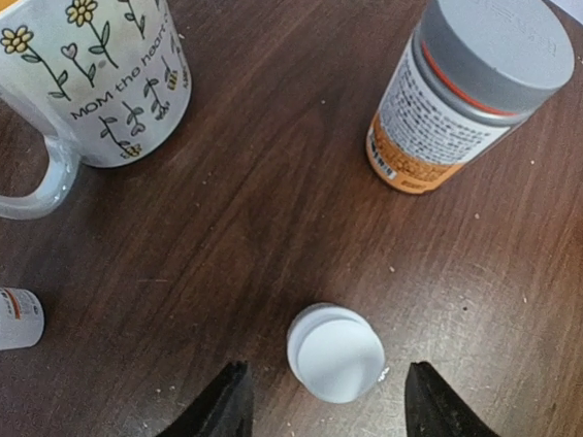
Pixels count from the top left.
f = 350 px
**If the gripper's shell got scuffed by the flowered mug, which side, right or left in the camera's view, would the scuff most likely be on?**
Left

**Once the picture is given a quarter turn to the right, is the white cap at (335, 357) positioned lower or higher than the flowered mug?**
Lower

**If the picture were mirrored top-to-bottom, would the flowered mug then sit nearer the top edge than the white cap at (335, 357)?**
No

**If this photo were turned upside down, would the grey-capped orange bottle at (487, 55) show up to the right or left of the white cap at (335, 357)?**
Left

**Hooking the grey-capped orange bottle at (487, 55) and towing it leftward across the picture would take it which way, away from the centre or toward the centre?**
Toward the centre

